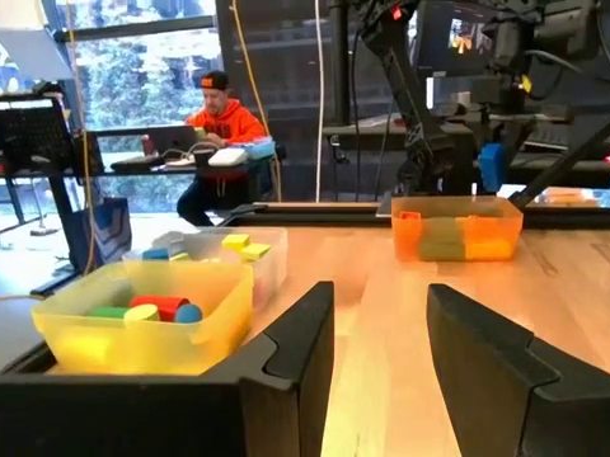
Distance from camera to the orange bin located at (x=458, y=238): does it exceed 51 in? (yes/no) No
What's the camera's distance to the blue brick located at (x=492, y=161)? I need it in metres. ~0.559 m
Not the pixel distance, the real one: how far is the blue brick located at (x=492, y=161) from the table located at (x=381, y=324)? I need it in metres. ~0.290 m
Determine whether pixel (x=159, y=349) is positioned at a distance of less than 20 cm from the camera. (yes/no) No
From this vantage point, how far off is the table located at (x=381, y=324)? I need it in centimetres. ~44.6 cm
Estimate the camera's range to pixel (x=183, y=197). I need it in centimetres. ~298.1 cm
